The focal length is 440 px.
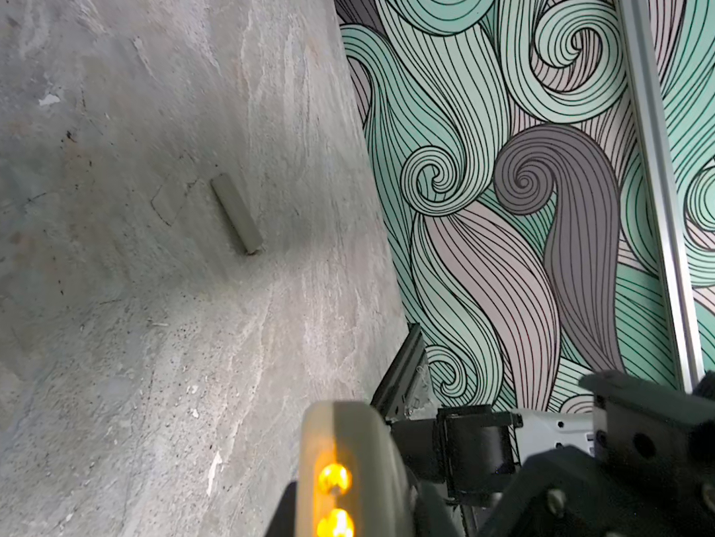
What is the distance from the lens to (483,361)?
79.3 cm

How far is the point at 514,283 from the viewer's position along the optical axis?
754mm

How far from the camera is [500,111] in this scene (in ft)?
2.326

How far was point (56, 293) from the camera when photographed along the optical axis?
195 mm

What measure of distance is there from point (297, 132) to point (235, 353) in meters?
0.248

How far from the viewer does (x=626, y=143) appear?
66.4cm

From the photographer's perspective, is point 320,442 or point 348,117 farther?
point 348,117

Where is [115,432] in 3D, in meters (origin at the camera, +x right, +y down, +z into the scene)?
(-0.114, 0.072, 0.212)

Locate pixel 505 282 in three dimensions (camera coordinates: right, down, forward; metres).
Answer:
(0.251, 0.021, 0.758)

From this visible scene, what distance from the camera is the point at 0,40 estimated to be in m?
0.189

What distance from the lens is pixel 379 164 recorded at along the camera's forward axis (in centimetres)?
78.0

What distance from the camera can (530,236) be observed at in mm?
733

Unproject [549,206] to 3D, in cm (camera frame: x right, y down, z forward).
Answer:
(30.8, -9.3, 71.5)

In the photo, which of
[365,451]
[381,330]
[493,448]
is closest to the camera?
[365,451]

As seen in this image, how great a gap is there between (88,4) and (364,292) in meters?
0.399

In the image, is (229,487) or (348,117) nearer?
(229,487)

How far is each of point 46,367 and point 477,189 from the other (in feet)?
2.188

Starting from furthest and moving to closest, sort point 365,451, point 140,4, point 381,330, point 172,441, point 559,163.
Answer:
1. point 559,163
2. point 381,330
3. point 140,4
4. point 172,441
5. point 365,451

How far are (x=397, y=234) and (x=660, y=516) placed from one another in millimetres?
679

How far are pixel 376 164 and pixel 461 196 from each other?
0.513 ft

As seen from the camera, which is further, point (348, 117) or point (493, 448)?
point (348, 117)

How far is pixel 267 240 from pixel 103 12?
18.2 centimetres

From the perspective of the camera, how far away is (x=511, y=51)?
0.687 m
